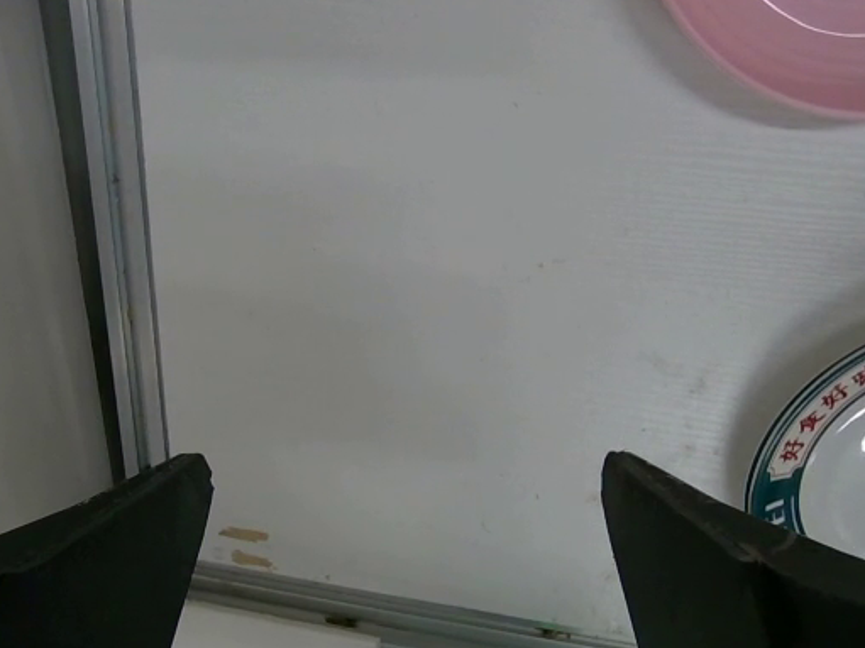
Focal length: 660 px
forward gap from fingertips along the gripper's axis to the white plate at column 859, row 461: 9.1 centimetres
the plain pink plate at column 837, row 46 left or right of hand: right
the white plate at column 859, row 461 lateral side relative to the gripper: right
the plain pink plate at column 837, row 46 depth estimate: 25.1 centimetres
